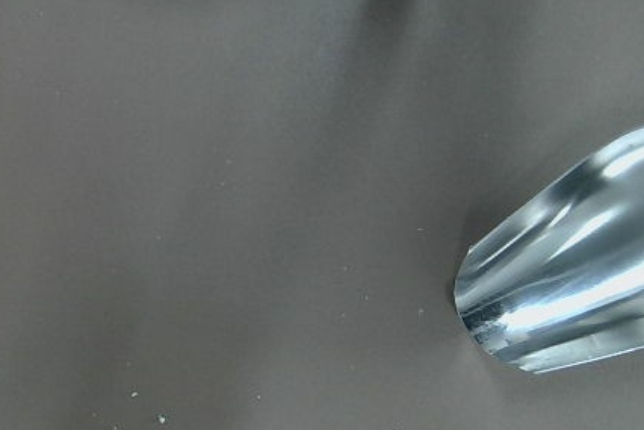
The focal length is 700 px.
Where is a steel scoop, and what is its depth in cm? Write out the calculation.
Pixel: (594, 271)
Edges: (570, 171), (619, 354)
Apparent span = √((619 − 570)² + (354 − 171)²) = 189 px
Real span ≈ 9.2 cm
Distance from the camera = focal length × real span ÷ apparent span = 700 × 9.2 ÷ 189 = 34.1 cm
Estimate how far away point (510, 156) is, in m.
0.366
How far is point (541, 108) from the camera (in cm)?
36.7
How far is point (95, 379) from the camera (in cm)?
36.4
